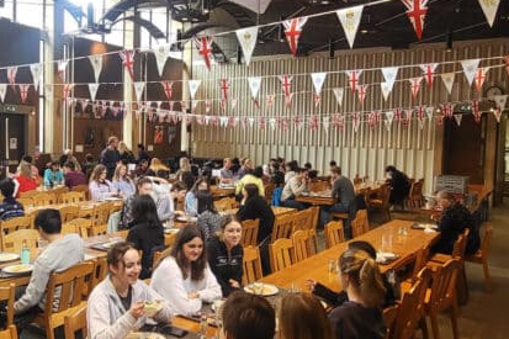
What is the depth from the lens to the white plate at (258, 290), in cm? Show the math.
Opposite edges: (244, 286), (278, 293)
True span across the line of sight ≈ 25.7 cm
Span in pixels = √((278 - 244)² + (293 - 286)²) = 35 px
Focal length ≈ 500 px
Depth = focal length · true span / span in pixels = 500 · 25.7 / 35 = 367.1 cm
